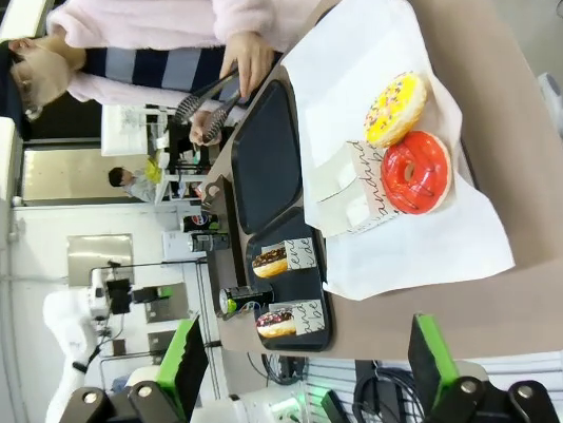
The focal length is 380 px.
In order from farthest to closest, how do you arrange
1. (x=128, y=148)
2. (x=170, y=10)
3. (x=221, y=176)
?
(x=128, y=148), (x=221, y=176), (x=170, y=10)

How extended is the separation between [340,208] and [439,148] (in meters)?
0.192

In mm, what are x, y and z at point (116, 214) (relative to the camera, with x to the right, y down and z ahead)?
(-1607, 26, 3519)

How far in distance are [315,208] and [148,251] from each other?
328.7 centimetres

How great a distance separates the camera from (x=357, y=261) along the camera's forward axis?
1.609 feet

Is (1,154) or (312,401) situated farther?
(1,154)

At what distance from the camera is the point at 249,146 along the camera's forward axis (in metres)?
0.835

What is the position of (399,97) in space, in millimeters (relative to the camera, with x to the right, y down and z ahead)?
(121, -118, 373)

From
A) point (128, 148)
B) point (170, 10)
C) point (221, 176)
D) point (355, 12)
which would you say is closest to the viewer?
point (355, 12)

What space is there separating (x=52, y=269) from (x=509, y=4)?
153.69 inches

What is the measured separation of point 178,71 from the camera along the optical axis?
81.0 cm

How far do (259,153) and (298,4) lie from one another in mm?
331

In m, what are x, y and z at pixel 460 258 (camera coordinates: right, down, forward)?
(0.174, 0.046, 0.345)

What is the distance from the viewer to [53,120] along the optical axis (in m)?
3.593

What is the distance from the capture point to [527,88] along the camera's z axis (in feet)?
0.975

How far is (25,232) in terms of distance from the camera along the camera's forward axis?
3165 mm

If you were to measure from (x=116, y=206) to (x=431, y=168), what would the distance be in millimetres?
3639

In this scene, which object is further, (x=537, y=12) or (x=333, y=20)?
(x=537, y=12)

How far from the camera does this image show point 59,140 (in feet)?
11.745

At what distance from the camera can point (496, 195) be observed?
0.340m

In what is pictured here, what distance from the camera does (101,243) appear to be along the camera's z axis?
3427 mm

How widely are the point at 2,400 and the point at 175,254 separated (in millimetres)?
2152
